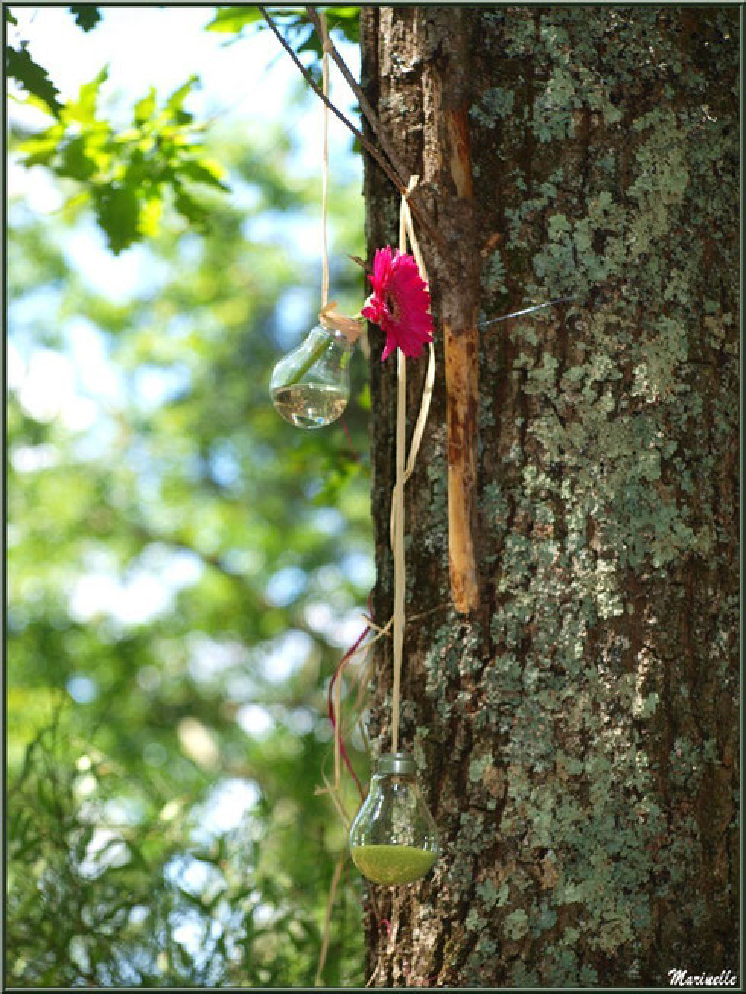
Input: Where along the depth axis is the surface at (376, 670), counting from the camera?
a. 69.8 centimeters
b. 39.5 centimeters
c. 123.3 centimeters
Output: c. 123.3 centimeters
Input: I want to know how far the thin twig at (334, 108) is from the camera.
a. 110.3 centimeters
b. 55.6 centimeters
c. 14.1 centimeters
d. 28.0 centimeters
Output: a. 110.3 centimeters
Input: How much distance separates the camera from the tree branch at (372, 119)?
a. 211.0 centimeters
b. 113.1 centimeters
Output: b. 113.1 centimeters
